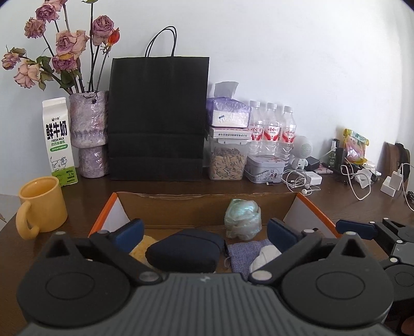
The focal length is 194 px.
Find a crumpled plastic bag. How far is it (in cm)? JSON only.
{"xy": [241, 218], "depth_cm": 28.8}
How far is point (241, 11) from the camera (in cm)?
46.2
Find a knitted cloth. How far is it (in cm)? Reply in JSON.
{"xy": [245, 253], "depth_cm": 26.8}
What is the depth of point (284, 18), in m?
0.48
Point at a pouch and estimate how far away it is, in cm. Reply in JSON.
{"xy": [185, 248], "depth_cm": 18.3}
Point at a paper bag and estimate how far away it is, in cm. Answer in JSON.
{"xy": [157, 119], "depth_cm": 46.0}
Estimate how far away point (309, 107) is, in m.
0.62
